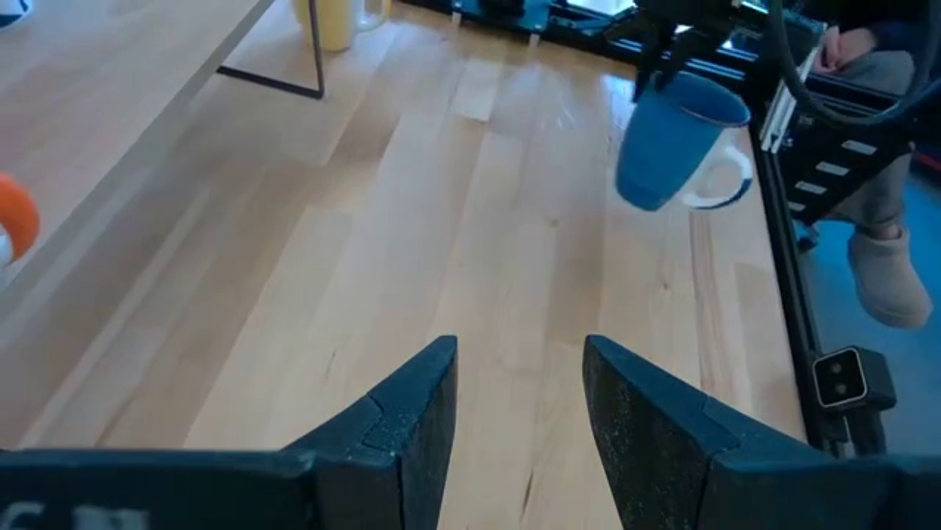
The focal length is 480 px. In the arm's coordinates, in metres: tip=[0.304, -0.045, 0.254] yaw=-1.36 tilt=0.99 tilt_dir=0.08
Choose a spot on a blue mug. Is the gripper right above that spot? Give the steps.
Blue mug: pixel (669, 136)
Going straight down, the gripper lands at: (417, 522)
Offset right in the image ≈ 0.190 m
Offset up in the image ≈ 0.290 m
Image right, in the arm's axes = (cos(yaw), sin(yaw)) = (cos(-1.36), sin(-1.36)) = (0.209, -0.978)
Image up, in the arm's axes = (-sin(yaw), cos(yaw)) = (0.978, 0.209)
Move = offset right × image right + offset up × image up = 0.190 × (0.209, -0.978) + 0.290 × (0.978, 0.209) = (0.323, -0.125) m
Goal = tip + move = (0.304, -0.045) + (0.323, -0.125) = (0.627, -0.170) m
Distance to move = √(0.323² + (-0.125)²) = 0.346 m
Lined up (within 0.02 m)? 0.346 ≥ 0.02, so no
